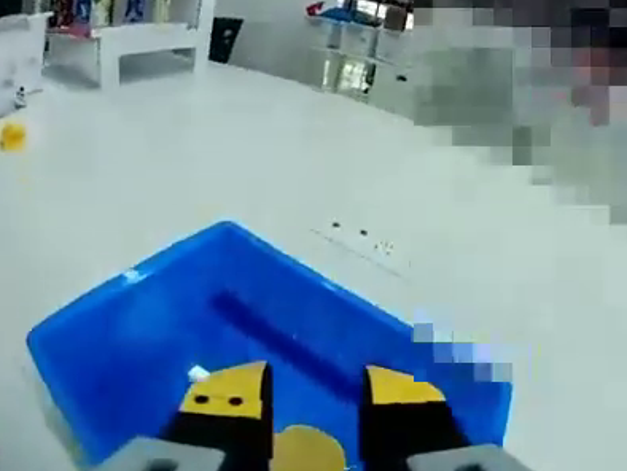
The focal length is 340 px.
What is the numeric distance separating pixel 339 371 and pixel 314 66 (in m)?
2.678

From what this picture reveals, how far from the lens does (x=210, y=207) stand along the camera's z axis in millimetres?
390

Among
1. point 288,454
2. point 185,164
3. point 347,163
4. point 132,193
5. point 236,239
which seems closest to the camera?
point 288,454

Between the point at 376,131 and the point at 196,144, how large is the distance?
1.336 feet

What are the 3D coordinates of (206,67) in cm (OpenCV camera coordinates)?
(-36.9, -56.4, 99.7)

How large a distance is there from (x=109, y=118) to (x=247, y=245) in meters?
0.559

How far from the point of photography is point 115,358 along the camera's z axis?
0.609ft

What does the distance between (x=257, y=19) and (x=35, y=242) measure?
272.7cm

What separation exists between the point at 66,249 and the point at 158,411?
0.210 metres

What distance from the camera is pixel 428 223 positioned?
0.440 m

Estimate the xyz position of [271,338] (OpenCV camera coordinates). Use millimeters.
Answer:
(-32, 80, 251)

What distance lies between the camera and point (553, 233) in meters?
0.481

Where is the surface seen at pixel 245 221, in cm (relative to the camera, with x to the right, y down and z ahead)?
(-7.7, -1.5, 37.7)

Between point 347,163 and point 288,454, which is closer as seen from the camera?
point 288,454

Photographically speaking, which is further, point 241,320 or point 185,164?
point 185,164

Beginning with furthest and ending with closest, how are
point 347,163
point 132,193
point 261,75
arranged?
point 261,75, point 347,163, point 132,193

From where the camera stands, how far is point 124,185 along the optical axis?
39.3 cm

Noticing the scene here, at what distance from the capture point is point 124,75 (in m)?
0.878

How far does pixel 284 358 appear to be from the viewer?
0.798ft

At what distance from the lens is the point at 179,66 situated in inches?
41.22

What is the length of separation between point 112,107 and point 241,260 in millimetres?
632

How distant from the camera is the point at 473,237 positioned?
427 mm

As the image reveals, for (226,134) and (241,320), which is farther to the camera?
(226,134)
